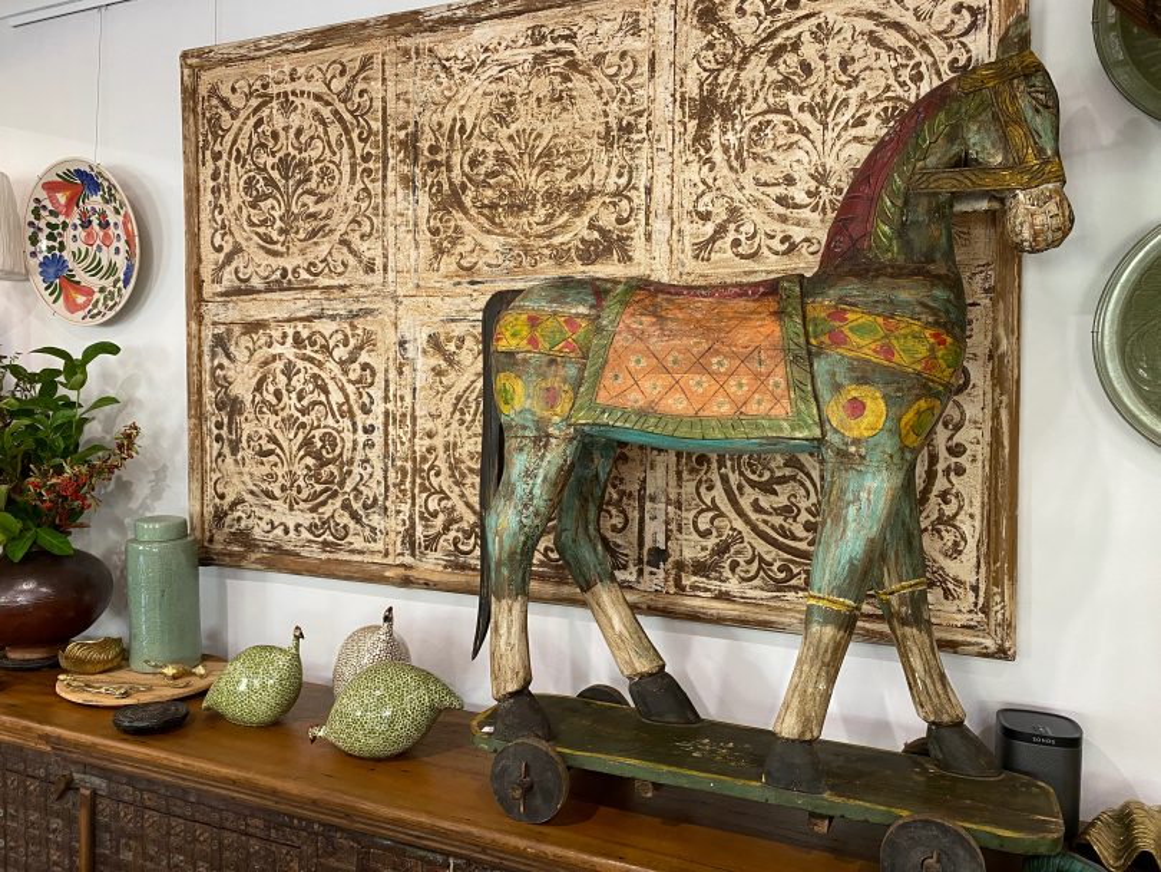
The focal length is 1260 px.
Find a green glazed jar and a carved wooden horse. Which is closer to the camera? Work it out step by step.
Green glazed jar: pixel (162, 594), depth ≈ 214.6 cm
Carved wooden horse: pixel (774, 395), depth ≈ 153.9 cm
Comparison: 153.9 < 214.6
Answer: carved wooden horse
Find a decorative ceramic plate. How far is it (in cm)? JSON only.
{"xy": [80, 241], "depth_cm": 240.6}
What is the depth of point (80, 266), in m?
2.407
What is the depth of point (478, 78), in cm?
203.0
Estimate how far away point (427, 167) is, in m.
2.074
